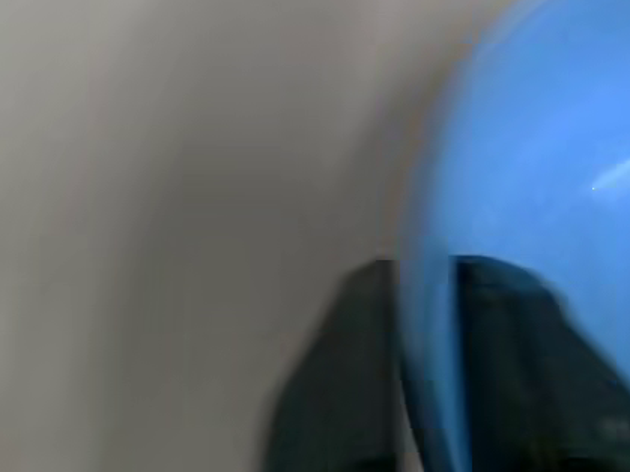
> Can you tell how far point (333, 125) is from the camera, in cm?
approx. 14.9 cm
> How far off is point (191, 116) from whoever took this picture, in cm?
approx. 14.9 cm
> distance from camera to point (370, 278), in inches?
approx. 3.1 in
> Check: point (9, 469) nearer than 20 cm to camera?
yes
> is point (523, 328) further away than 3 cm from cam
yes
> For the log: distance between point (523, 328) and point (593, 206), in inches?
approx. 2.4 in
